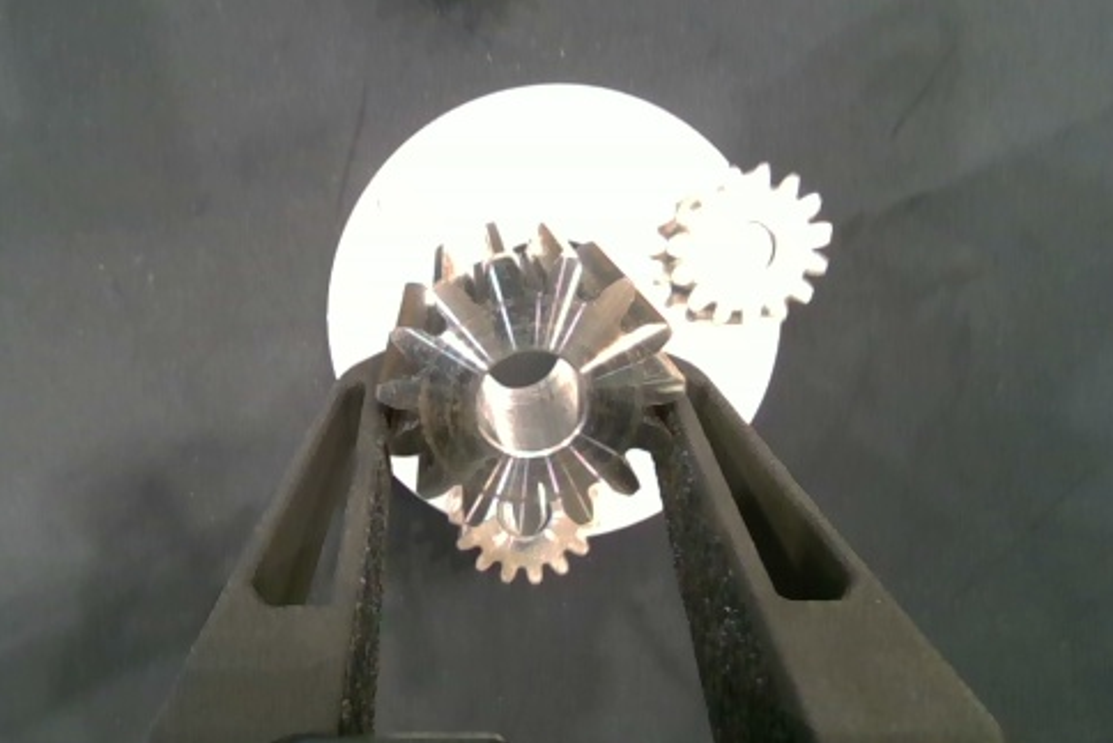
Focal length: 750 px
- To push the smaller gear at (746, 235) toward the larger gear at (511, 440), which side of the smaller gear at (746, 235) does my hand go on, left or right, from the camera's view?
= right
- If objects are stored in an array ordered by image column, with index 0 at the left, which gets the last index: the smaller gear at (746, 235) or the larger gear at (511, 440)?
= the smaller gear
- For which would a laser rangefinder at the camera measure a shorter light flight time: the larger gear at (511, 440) or the smaller gear at (746, 235)?
= the larger gear
